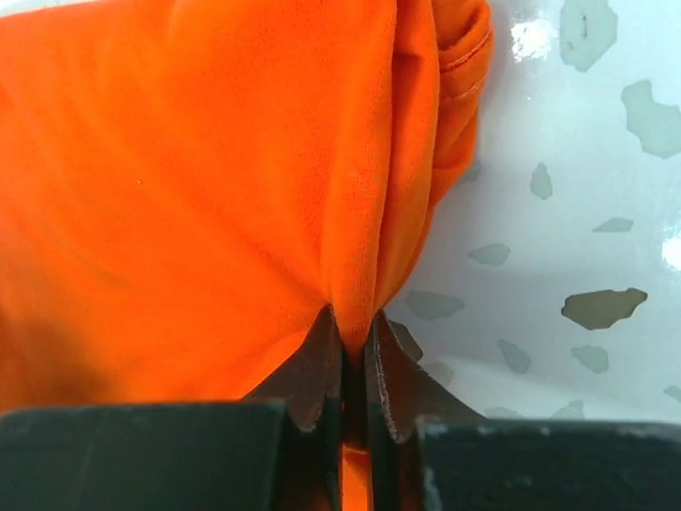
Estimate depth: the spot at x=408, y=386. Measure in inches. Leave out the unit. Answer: 3
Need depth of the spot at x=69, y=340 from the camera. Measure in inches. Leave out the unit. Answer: 8
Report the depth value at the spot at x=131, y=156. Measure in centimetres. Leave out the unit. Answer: 15
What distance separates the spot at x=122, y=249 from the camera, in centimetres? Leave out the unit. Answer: 17
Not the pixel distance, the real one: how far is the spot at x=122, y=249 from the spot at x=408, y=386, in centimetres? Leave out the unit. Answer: 12
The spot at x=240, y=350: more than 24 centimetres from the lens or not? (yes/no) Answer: no
